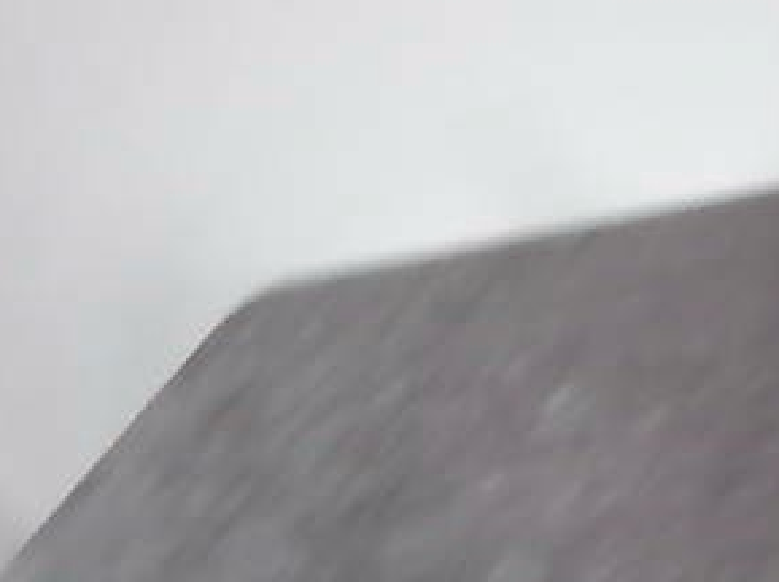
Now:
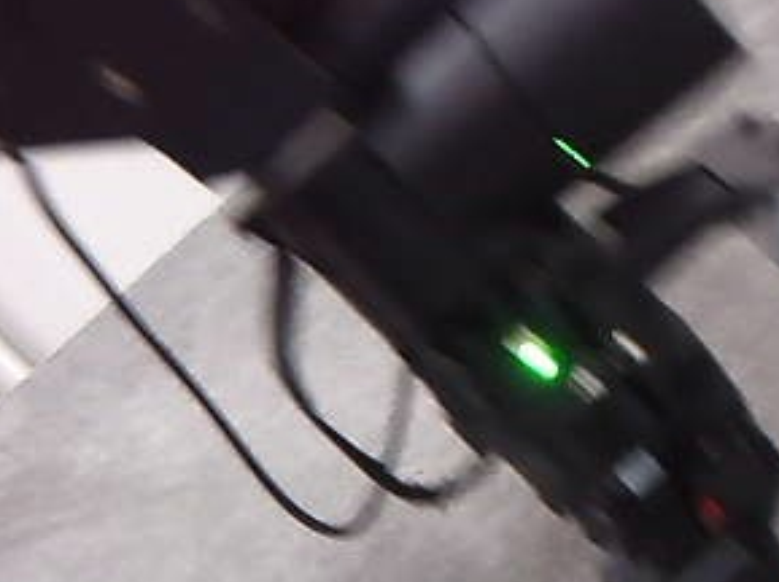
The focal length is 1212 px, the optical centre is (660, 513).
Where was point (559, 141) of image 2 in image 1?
moved
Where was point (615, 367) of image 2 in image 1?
moved
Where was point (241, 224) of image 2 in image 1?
moved
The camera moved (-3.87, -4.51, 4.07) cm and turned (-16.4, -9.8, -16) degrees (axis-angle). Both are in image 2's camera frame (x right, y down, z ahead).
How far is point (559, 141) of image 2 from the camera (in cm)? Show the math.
Same point in image 1: it moved, so can't triangulate
Estimated depth ≈ 26.8 cm
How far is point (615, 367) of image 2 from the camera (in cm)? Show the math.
Same point in image 1: it moved, so can't triangulate
Estimated depth ≈ 29.5 cm
